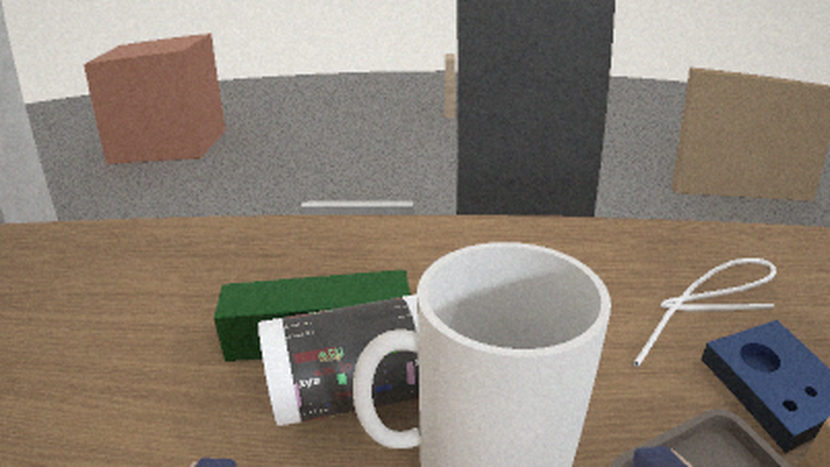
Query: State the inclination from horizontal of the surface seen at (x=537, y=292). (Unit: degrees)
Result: 90
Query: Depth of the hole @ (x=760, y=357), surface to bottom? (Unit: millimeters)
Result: 11
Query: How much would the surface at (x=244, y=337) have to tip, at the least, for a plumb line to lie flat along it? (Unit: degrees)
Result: 0
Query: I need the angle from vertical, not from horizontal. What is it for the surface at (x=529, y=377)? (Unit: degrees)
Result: 0
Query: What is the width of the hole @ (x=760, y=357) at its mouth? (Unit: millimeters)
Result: 34
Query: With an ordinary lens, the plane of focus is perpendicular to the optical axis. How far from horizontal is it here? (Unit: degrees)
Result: 60
